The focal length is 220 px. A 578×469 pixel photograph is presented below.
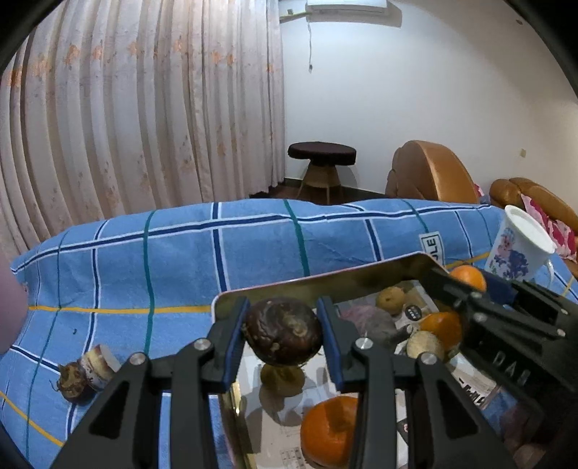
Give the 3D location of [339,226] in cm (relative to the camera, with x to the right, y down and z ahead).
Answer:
(5.6, -2.0, 21.0)

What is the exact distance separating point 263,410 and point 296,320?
83 millimetres

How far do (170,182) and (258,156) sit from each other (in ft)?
3.173

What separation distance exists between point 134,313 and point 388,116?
2415 millimetres

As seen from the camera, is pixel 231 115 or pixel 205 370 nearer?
pixel 205 370

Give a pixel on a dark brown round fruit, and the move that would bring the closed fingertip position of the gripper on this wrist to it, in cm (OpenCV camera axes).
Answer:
[284, 336], offset (0.1, 0.3, -4.2)

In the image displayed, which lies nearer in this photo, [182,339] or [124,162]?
[182,339]

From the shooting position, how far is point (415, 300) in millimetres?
188

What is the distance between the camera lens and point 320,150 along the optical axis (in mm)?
1691

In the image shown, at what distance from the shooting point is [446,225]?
0.224 meters

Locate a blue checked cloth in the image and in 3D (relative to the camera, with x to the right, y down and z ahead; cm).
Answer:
[181,260], at (-9.6, 1.3, 19.4)

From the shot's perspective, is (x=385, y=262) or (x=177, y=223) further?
(x=177, y=223)

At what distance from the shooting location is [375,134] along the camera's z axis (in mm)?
1910

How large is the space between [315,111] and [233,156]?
110.3cm

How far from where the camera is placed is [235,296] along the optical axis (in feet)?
0.497

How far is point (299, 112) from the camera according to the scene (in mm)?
2027

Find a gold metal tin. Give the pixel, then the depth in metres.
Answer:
[325, 280], 0.168 metres

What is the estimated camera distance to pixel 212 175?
135.4cm

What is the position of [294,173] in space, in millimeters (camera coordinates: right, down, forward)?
(135, -835, 2414)

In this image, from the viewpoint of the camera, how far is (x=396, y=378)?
0.205ft
